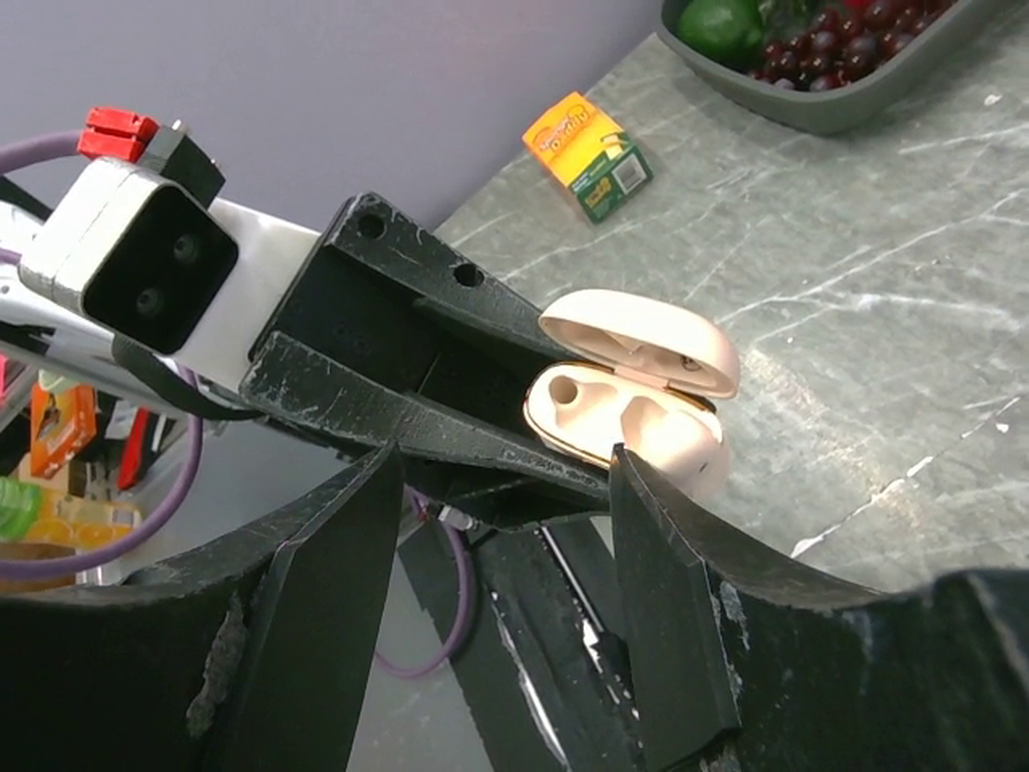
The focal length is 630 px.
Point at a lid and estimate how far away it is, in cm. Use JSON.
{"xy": [623, 330], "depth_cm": 14.8}
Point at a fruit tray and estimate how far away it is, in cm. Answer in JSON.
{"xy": [830, 108], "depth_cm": 47.6}
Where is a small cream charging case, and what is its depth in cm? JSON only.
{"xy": [663, 357], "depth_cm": 15.5}
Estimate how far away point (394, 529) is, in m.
0.14
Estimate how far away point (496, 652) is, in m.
0.49
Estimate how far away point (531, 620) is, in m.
0.49
